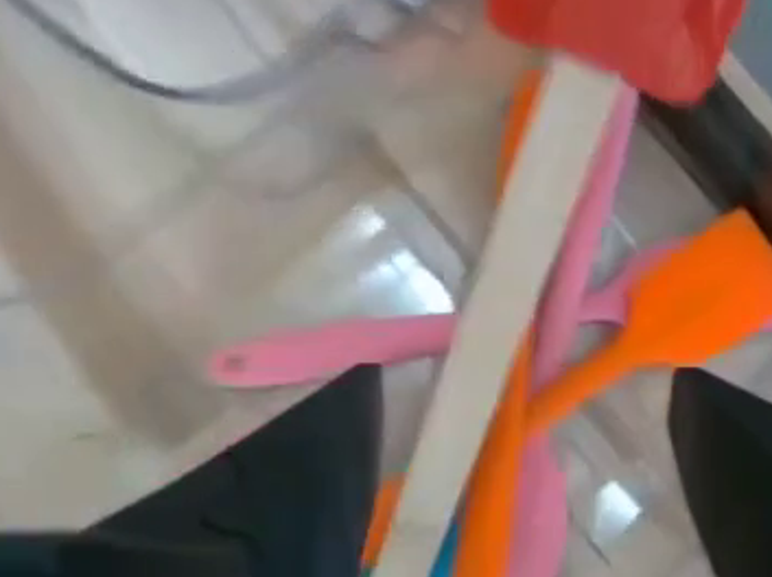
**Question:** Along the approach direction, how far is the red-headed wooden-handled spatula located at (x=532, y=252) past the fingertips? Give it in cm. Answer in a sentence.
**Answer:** The remaining forward travel before the fingers are even with the red-headed wooden-handled spatula located at (x=532, y=252) is 8.2 cm.

